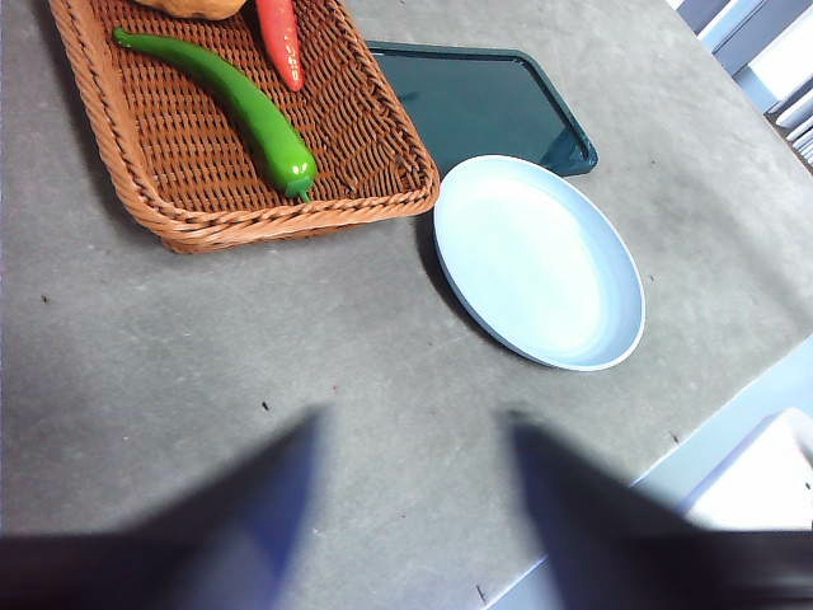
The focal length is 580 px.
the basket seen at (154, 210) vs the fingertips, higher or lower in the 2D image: higher
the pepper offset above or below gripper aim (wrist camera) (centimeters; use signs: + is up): +6.8
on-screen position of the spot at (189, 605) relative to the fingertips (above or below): below
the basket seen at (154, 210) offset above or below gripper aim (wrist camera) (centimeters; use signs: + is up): +1.8
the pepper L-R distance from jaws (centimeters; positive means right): -11.9
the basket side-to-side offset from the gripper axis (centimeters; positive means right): -12.5
